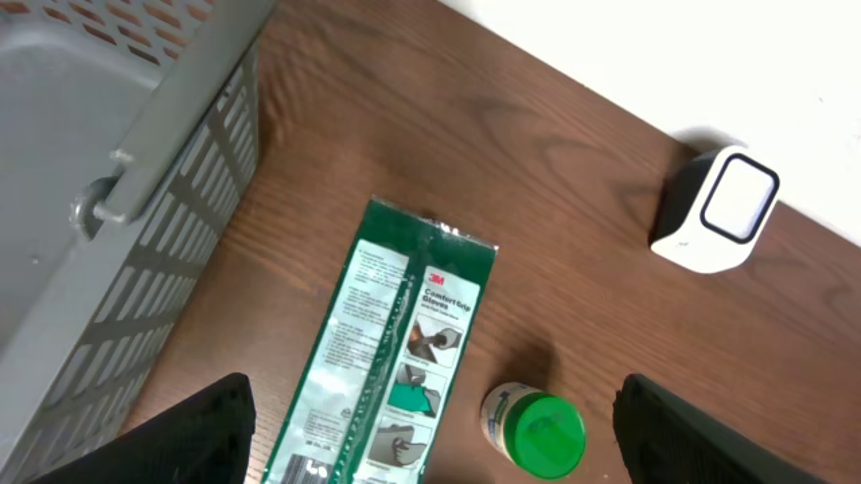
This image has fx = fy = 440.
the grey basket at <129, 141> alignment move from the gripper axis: left by 9.5 cm, then up by 4.1 cm
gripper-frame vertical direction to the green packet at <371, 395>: down
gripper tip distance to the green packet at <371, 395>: 32.2 cm
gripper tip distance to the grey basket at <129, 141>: 12.3 cm
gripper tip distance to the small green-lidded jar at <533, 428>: 30.0 cm
